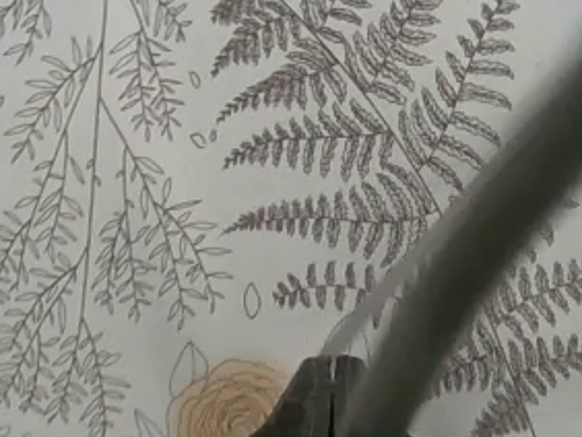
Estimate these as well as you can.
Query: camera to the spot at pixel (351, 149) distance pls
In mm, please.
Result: 215 mm
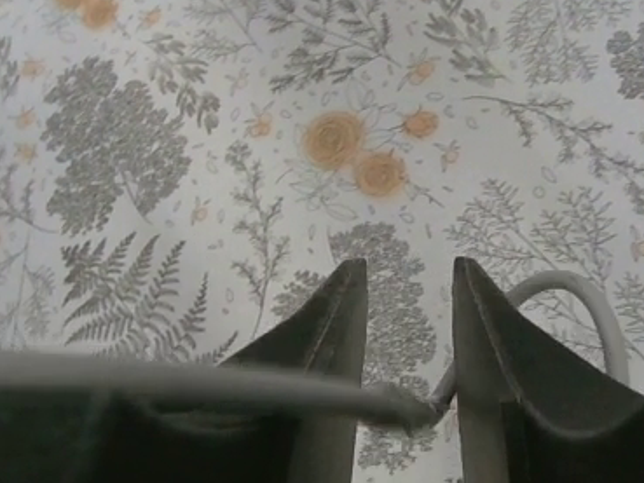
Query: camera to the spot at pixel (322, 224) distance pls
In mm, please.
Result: 403 mm
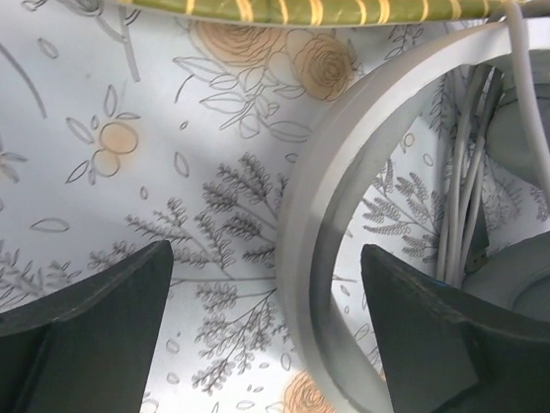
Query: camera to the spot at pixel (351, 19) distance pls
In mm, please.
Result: 130 mm
